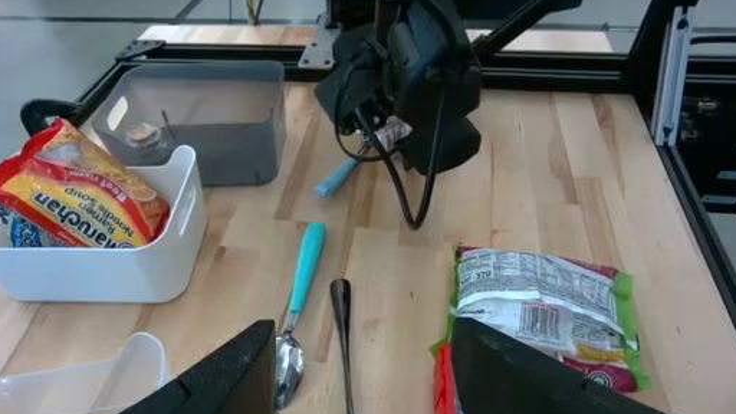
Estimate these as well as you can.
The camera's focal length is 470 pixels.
1. Estimate the left/right move needed to align the gripper with the white bin seen at (140, 275). I need it in mm.
163 mm to the left
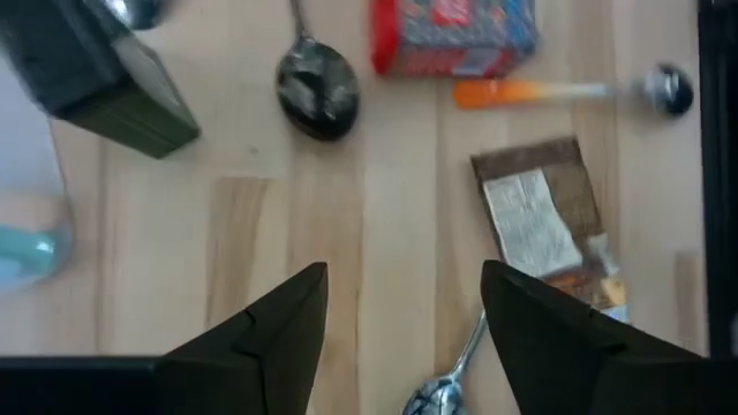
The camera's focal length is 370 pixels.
2. Estimate the left/right move needed to align the gripper with the spoon seen at (316, 76). I need it in mm.
39 mm to the left
